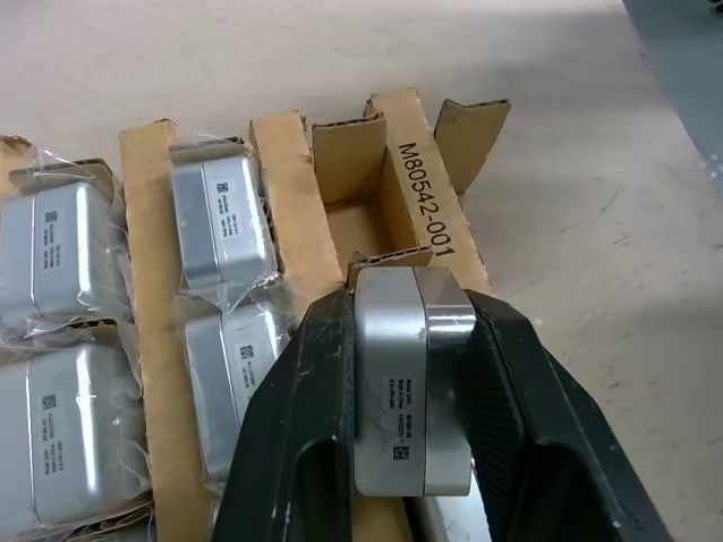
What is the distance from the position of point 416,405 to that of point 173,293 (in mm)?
82

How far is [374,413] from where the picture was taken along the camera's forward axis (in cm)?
7.7

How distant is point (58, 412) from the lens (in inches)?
4.09

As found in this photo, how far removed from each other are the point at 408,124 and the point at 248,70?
0.101 meters

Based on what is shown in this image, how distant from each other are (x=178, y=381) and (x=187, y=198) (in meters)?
0.051

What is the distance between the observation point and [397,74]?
220 mm

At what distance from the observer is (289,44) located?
0.223 meters

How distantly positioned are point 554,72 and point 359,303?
20.9 cm

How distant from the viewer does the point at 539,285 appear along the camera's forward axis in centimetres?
18.3

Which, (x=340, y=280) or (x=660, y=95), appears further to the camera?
(x=660, y=95)

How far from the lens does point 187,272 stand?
11.8cm

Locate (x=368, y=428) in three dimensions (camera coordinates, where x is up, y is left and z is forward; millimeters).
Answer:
(-27, -1, 77)

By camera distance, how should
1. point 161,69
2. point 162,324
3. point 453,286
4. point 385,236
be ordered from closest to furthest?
point 453,286, point 162,324, point 385,236, point 161,69

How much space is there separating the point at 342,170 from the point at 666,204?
0.152 meters

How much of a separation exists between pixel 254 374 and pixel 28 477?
2.10 inches

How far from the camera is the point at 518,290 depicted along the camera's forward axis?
0.182m

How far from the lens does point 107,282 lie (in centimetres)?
12.3

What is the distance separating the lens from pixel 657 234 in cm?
19.7

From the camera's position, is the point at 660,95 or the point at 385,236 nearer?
the point at 385,236

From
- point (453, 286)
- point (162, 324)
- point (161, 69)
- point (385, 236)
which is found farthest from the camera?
point (161, 69)

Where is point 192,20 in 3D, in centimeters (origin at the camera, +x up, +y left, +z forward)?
(12.7, 8.6, 22.6)

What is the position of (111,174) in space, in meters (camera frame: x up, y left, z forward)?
(0.030, 0.078, 0.139)
